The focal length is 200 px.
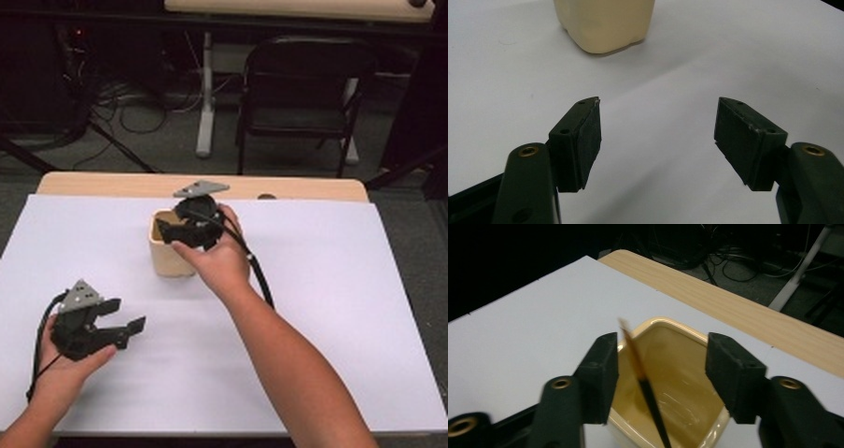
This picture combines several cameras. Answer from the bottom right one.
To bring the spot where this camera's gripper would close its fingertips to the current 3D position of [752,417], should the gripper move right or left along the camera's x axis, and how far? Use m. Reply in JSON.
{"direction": "right", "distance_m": 0.032}

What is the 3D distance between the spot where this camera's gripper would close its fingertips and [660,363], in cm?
8.0

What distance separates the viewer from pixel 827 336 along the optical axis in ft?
0.999

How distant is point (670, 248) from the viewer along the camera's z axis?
1469 mm

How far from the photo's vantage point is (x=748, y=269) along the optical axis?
1.507 meters

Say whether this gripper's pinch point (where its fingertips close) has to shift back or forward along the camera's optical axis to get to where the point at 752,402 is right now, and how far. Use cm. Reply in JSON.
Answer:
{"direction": "back", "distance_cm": 3.8}

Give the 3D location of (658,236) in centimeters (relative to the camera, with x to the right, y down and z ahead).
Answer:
(9.6, -70.9, 143.3)

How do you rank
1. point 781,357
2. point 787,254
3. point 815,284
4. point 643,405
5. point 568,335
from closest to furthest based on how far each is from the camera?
point 643,405, point 781,357, point 568,335, point 815,284, point 787,254

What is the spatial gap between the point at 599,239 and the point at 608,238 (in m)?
0.097

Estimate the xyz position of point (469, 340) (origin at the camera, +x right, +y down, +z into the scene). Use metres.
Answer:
(-0.256, 0.006, 0.293)

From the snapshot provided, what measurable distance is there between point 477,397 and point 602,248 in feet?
4.427

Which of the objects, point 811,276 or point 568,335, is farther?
point 811,276

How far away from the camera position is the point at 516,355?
10.80 inches

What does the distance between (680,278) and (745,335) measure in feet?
0.621

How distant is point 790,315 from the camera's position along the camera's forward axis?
1191 millimetres

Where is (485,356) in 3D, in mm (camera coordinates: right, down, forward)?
(-216, 28, 273)

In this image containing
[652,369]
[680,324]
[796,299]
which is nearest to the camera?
[680,324]

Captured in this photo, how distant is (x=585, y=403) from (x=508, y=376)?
0.772ft

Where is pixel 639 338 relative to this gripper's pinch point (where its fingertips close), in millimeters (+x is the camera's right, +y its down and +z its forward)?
(-13, -7, 38)

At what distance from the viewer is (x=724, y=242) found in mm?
1662

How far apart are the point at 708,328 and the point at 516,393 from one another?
264mm

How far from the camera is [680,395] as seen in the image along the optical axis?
205 millimetres

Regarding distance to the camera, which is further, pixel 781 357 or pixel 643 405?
pixel 781 357

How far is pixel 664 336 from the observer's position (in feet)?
0.540

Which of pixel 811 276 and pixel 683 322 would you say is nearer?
pixel 683 322

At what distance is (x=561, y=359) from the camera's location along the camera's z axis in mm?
269

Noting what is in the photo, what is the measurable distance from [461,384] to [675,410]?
0.260 metres
